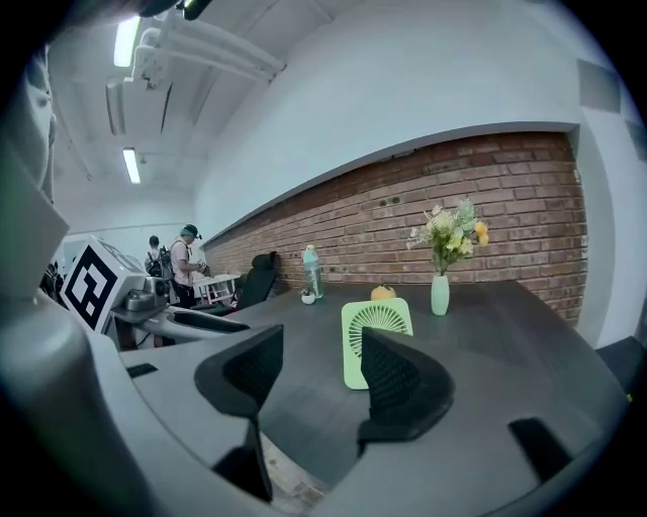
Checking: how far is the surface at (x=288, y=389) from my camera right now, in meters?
0.240m
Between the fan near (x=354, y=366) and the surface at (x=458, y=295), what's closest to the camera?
The fan near (x=354, y=366)
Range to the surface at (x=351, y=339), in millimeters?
265mm
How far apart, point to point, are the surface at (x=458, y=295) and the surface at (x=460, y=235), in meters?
0.347m
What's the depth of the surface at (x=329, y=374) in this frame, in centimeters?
27.3cm
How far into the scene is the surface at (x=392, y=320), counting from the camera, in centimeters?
26.2cm
